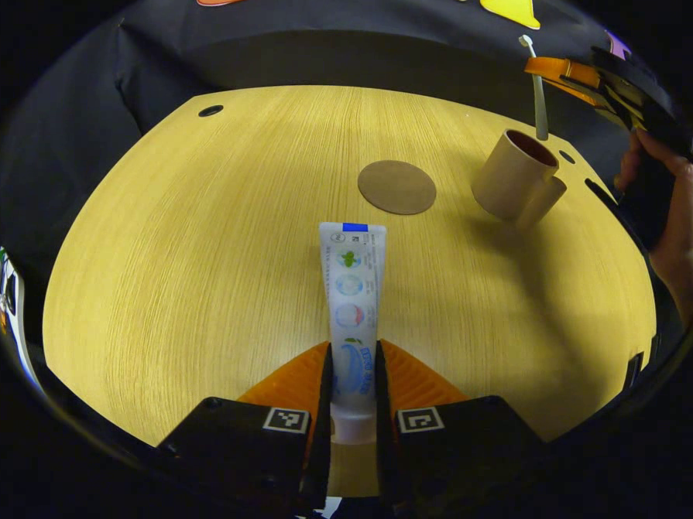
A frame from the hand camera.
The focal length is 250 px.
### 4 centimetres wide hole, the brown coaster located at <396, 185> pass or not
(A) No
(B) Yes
A

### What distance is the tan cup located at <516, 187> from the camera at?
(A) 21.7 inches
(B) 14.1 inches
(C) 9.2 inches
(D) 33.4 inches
C

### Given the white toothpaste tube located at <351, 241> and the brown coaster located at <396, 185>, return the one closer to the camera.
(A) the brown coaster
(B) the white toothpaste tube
B

